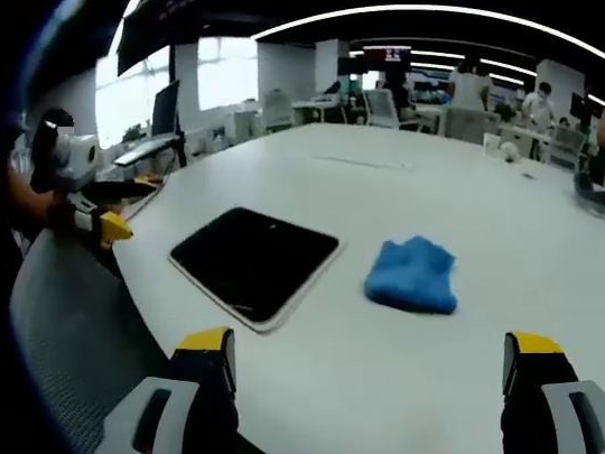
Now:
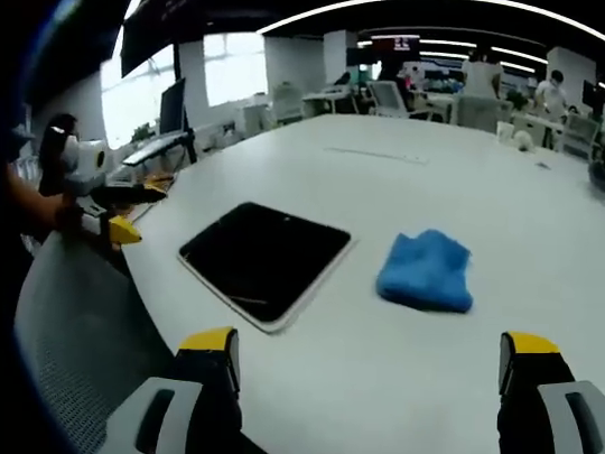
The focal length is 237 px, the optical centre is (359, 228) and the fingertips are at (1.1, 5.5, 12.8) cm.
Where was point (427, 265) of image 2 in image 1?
[413, 270]
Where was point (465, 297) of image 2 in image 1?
[450, 299]
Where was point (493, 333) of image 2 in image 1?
[488, 334]
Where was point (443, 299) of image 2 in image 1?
[428, 301]
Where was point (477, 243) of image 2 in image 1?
[462, 249]
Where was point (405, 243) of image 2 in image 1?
[391, 249]
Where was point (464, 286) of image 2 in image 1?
[448, 289]
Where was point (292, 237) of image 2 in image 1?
[282, 241]
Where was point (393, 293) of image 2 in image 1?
[381, 295]
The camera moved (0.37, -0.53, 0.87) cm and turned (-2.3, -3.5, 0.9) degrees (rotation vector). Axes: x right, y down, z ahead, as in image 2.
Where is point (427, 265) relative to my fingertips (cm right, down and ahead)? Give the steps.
In image 1: (413, 270)
Lens distortion: small
With the camera's turn undone = (413, 270) rotated by (2.3, 3.5, -0.9) degrees = (429, 260)
Shift in y = 260 - 265 = -5 px, too small to triangulate
Depth by eye ≈ 22.8 cm
Right of the camera ≈ 6.8 cm
Down from the camera ≈ 3.7 cm
From the fingertips = (right, down, depth) - fingertips = (6.8, 3.7, 22.8) - (1.1, 5.5, 12.8) = (5.7, -1.8, 10.0) cm
Would closing now pinch that exact spot? no
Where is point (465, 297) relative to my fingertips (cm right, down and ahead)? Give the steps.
In image 1: (450, 299)
Lens distortion: too large to triangulate
Depth by eye ≈ 20.0 cm
Right of the camera ≈ 10.0 cm
Down from the camera ≈ 6.5 cm
From the fingertips = (right, down, depth) - fingertips = (10.0, 6.5, 20.0) - (1.1, 5.5, 12.8) = (8.9, 1.0, 7.2) cm
Would closing now pinch that exact spot? no
